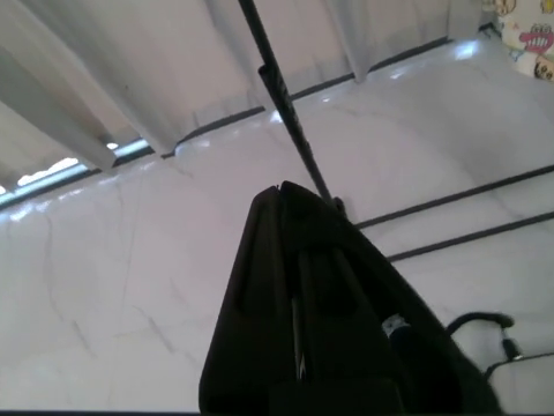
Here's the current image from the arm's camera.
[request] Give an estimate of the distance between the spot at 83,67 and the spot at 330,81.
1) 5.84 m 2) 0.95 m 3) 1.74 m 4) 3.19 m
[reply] 2)
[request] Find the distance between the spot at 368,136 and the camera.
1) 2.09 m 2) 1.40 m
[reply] 2)
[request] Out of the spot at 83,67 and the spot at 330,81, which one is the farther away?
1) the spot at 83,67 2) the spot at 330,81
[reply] 2)
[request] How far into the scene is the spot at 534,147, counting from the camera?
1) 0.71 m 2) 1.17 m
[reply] 2)
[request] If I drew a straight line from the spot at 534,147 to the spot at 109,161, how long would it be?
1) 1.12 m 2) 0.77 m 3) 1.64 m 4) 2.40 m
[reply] 3)
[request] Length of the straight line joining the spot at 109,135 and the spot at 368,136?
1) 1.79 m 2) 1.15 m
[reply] 2)
